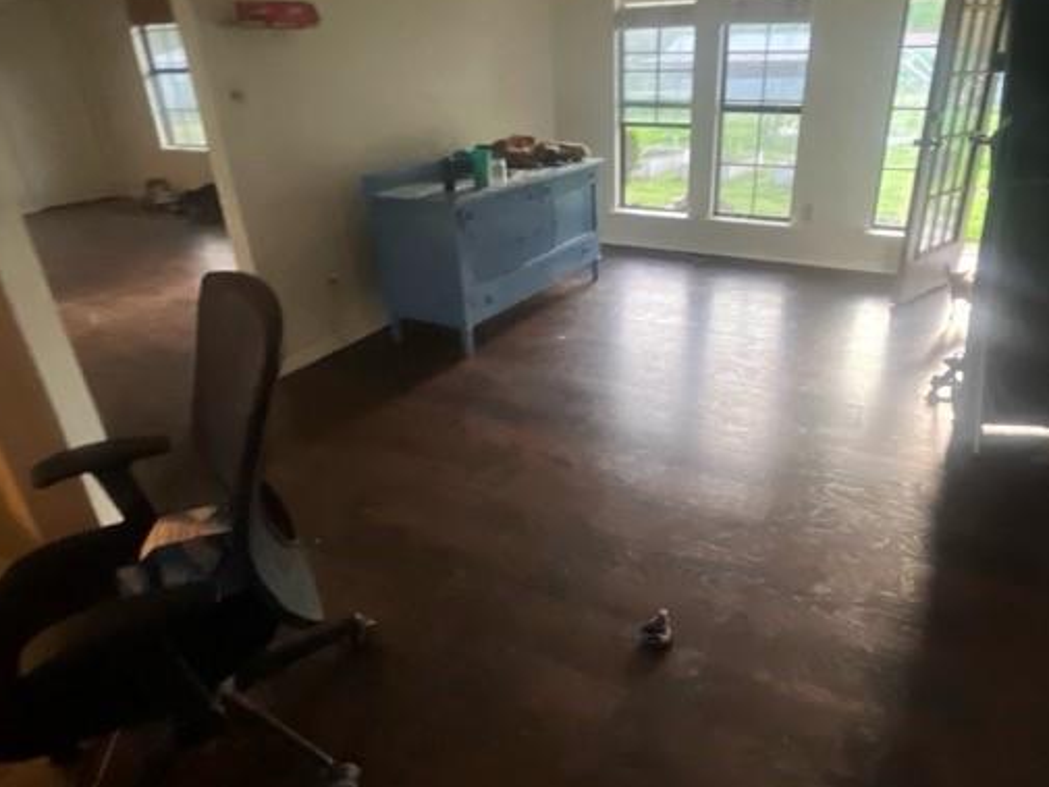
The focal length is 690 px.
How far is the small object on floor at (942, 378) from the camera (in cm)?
300.4
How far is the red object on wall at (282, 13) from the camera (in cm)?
296.1
